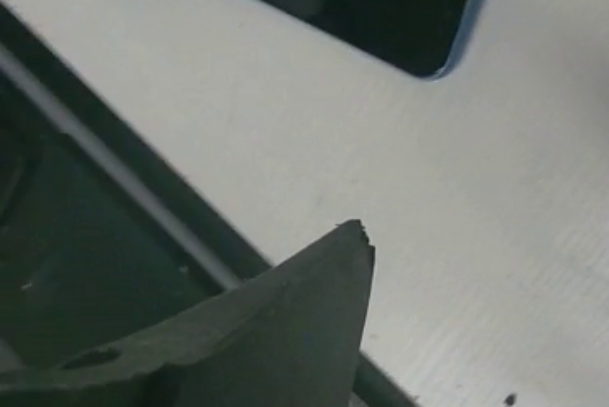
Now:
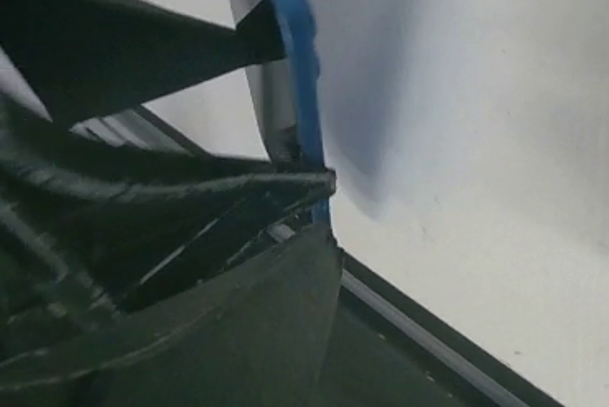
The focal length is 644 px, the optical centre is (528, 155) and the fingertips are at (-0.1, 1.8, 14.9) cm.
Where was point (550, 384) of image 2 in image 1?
[399, 373]
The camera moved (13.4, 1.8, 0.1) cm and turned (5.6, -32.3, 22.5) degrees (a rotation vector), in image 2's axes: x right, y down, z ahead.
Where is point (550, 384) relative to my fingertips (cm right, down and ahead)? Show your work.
In image 1: (399, 373)
Lens distortion: small
Corrected for the turn = (399, 373) rotated by (-5.6, 32.3, -22.5) degrees = (893, 429)
Parallax in x = 893 - 550 = 343 px
Pixels from centre = 893 - 528 = 365 px
Depth = (focal length * move right - pixels from centre * move ahead) / parallax = (644 * 13.4 - 365 * 0.1) / 343 = (8629.6 - 36.5) / 343 = 8593.1 / 343 = 25.1 cm
Right of the camera = (x - centre x) * depth / focal length = (550 - 528) * 25.1 / 644 = 0.9 cm
Down from the camera = (y - centre y) * depth / focal length = (384 - 155) * 25.1 / 644 = 8.9 cm
From the fingertips = (right, down, depth) - fingertips = (0.9, 8.9, 25.1) - (-0.1, 1.8, 14.9) = (1.0, 7.1, 10.2) cm
Would the fingertips close on that exact spot? no
